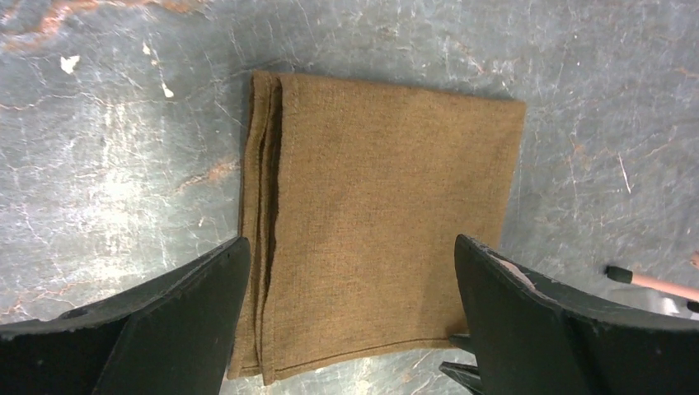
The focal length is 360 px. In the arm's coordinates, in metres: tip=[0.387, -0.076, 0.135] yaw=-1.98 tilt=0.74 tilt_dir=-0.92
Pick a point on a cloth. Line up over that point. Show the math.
Cloth: at (379, 160)
Going straight down, the gripper lands at: (289, 190)
Offset right in the picture ≈ 0.073 m
Offset up in the picture ≈ 0.014 m
Picture right, in the arm's axes = (cos(yaw), sin(yaw)) = (cos(-1.98), sin(-1.98)) = (-0.398, -0.917)
Picture up, in the arm's axes = (-sin(yaw), cos(yaw)) = (0.917, -0.398)
Move = offset right * picture right + offset up * picture up = 0.073 * (-0.398, -0.917) + 0.014 * (0.917, -0.398) = (-0.016, -0.073) m
Target = tip + move = (0.387, -0.076) + (-0.016, -0.073) = (0.371, -0.149) m
Distance to move = sqrt((-0.016)^2 + (-0.073)^2) = 0.075 m
Lined up before moving (within 0.02 m)? 0.075 >= 0.02, so no
